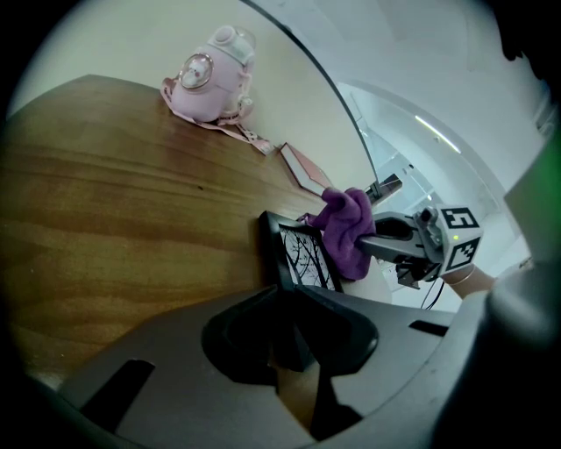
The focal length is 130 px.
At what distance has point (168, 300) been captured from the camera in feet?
0.192

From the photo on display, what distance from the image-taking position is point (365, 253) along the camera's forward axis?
7.07 inches

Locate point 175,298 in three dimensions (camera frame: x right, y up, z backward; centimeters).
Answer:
(-6.7, -4.7, -6.2)

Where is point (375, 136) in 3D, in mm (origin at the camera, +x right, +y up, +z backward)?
(2534, 2368, -2787)

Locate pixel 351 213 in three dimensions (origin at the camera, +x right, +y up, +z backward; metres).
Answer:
(0.092, 0.012, -0.164)

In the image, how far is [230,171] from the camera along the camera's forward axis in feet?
0.557

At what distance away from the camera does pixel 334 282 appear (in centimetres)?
16.9

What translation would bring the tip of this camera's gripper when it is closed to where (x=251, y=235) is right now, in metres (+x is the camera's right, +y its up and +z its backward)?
(-0.041, 0.040, -0.024)

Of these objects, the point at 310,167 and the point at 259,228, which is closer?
the point at 259,228

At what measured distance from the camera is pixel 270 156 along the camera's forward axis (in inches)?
12.22

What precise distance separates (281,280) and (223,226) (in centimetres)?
7.2

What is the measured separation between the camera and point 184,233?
8.8 cm

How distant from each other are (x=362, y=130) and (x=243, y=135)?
14.573 feet

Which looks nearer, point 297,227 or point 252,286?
point 252,286

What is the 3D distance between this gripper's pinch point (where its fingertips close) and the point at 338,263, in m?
0.117

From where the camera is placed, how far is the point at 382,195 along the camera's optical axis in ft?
3.861

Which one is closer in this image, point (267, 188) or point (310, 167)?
point (267, 188)

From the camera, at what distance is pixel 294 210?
0.764 ft

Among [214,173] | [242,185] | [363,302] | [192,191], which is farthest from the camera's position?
[242,185]

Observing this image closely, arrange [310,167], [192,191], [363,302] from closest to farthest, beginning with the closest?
[363,302], [192,191], [310,167]

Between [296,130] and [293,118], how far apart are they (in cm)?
4.0

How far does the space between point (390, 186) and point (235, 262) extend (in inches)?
62.99

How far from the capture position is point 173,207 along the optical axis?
0.091m

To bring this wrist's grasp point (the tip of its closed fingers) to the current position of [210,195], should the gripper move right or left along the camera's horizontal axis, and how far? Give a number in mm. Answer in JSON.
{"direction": "left", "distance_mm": 83}

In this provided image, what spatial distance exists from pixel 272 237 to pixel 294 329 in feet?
0.292

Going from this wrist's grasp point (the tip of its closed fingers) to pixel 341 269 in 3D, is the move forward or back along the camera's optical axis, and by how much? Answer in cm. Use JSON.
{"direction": "forward", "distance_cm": 8.8}

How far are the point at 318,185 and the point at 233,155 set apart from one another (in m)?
0.239
